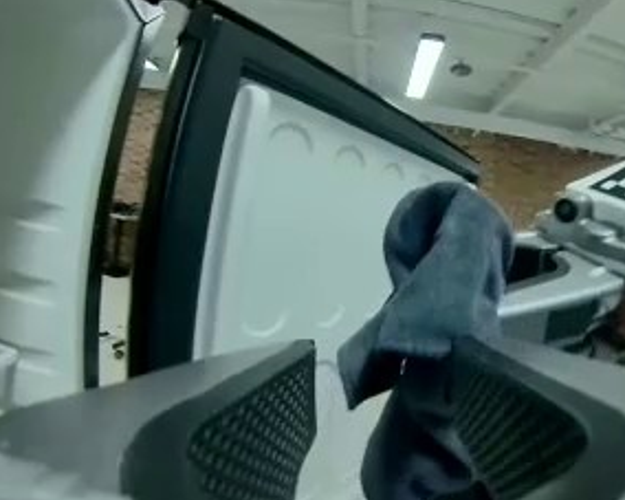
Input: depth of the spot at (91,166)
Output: Maybe 6.4in.
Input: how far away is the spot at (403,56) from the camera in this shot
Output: About 113.8in from the camera.
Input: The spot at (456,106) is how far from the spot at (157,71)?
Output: Best guess: 149.1in.
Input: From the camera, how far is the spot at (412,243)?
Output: Looks like 5.8in.
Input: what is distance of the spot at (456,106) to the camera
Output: It's about 141.4in away.
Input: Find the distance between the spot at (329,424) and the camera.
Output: The spot at (329,424) sits about 12.0in away.
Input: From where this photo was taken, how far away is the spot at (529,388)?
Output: The spot at (529,388) sits about 2.9in away.
